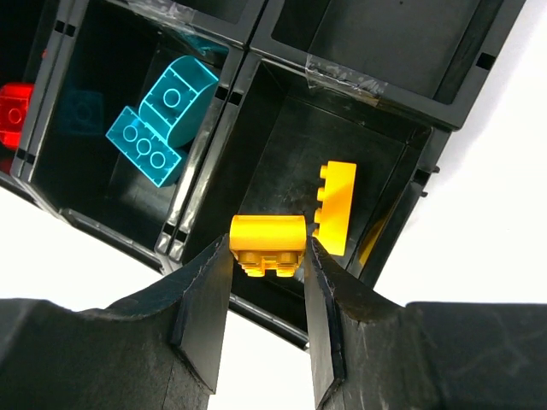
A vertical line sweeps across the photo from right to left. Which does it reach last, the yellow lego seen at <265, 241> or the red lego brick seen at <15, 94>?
the red lego brick
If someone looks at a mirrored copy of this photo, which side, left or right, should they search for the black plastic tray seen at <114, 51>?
right
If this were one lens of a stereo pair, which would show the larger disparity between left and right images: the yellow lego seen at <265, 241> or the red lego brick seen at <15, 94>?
the yellow lego
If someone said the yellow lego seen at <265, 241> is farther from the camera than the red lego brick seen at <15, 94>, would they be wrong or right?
wrong
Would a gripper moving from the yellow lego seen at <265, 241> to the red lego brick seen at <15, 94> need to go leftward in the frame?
yes
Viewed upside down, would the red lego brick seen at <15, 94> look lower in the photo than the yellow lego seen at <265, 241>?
yes
